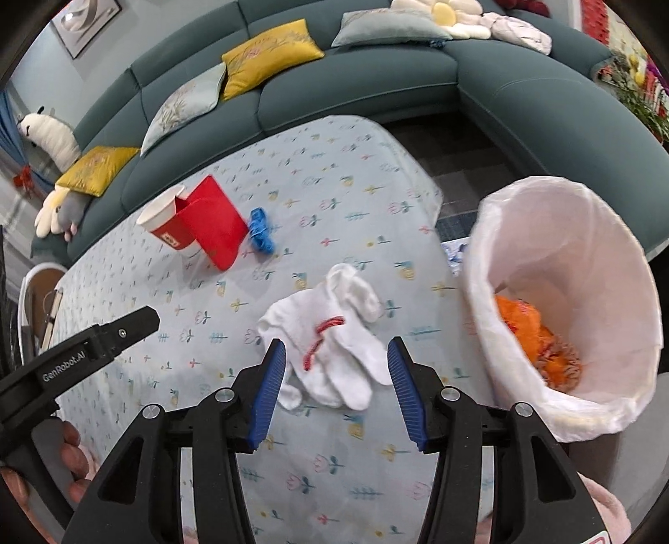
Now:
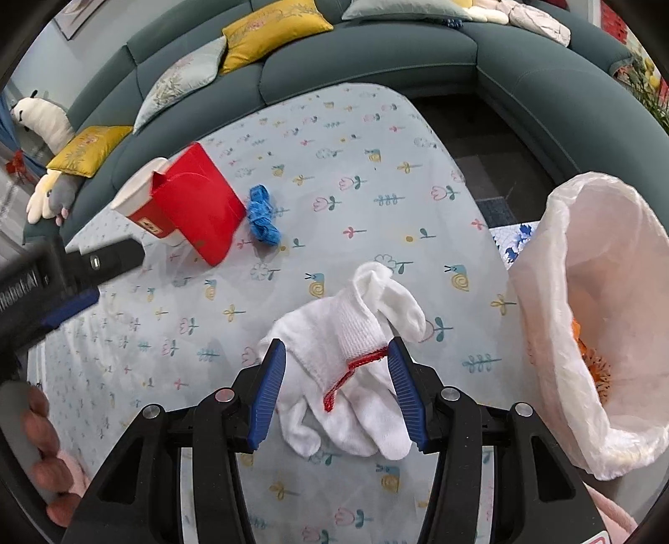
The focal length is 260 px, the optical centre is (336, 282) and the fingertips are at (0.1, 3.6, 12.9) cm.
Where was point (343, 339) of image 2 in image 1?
[318, 318]
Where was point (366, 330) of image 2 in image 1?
[335, 311]
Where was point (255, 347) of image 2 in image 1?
[255, 328]
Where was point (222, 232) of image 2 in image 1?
[230, 244]
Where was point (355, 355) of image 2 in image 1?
[326, 328]
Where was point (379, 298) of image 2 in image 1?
[347, 290]
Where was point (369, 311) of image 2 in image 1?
[339, 299]
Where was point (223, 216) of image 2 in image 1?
[231, 232]
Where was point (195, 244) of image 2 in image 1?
[209, 254]
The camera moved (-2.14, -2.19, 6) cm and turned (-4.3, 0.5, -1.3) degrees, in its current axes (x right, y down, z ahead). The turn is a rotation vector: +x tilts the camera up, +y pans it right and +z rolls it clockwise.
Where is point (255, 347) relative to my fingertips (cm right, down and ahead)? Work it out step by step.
Same point in image 1: (255, 328)
Lens distortion: small
Corrected for the turn = (255, 328) rotated by (4.3, -0.5, 1.3) degrees = (253, 306)
Shift in y = 306 - 347 = -41 px
Pixels from centre = 306 - 282 = 24 px
Depth = (focal length * move down - pixels from centre * move ahead) / shift = (260 * (-2.19) - 24 * 6) / (-41) = (-569.4 - 144) / (-41) = -713.4 / (-41) = 17.4 cm
Right of the camera ≈ -5.7 cm
Down from the camera ≈ 4.7 cm
Offset = (right, down, depth) - fingertips = (-5.7, 4.7, 17.4) - (0.1, 3.6, 12.9) = (-5.8, 1.1, 4.5) cm
Between the fingers? no
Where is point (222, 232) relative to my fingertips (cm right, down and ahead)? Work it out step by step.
Same point in image 1: (230, 244)
Lens distortion: too large to triangulate
Depth ≈ 20.8 cm
Right of the camera ≈ -9.9 cm
Down from the camera ≈ -4.3 cm
Offset = (right, down, depth) - fingertips = (-9.9, -4.3, 20.8) - (0.1, 3.6, 12.9) = (-10.0, -7.9, 7.9) cm
Between the fingers? no
